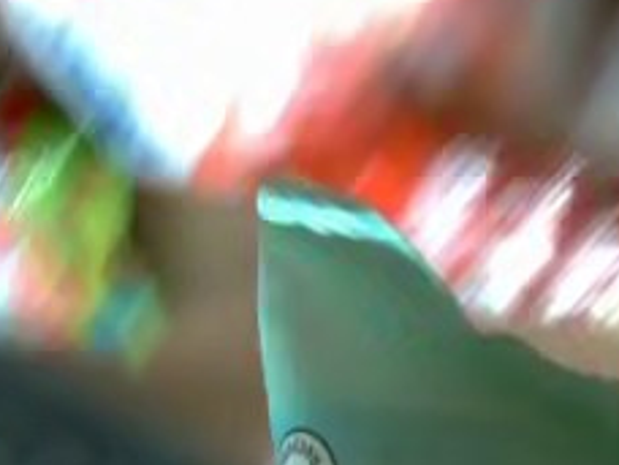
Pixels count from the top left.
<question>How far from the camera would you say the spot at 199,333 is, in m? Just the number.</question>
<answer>0.348</answer>
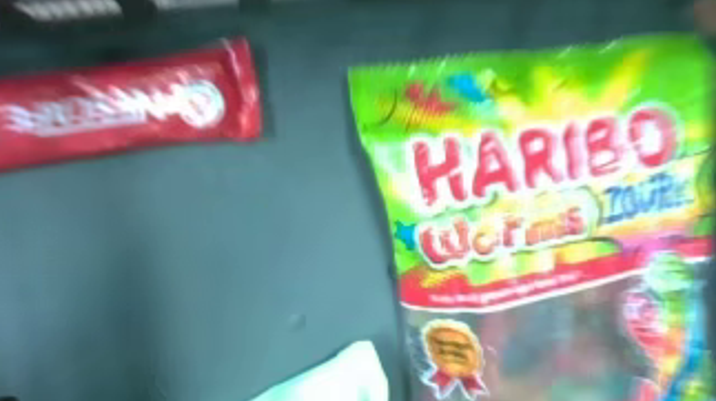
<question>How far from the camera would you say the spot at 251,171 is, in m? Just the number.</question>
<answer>0.257</answer>
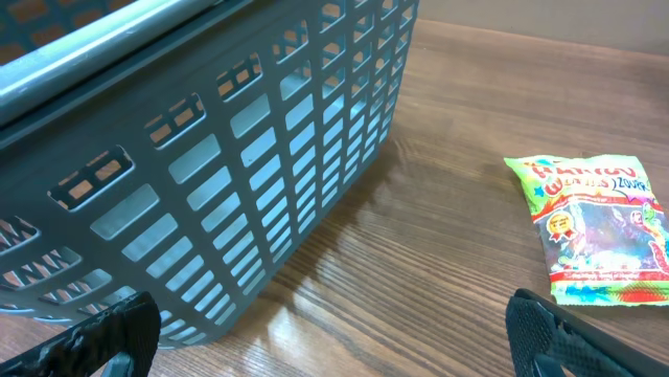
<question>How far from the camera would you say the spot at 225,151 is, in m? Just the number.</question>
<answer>0.168</answer>
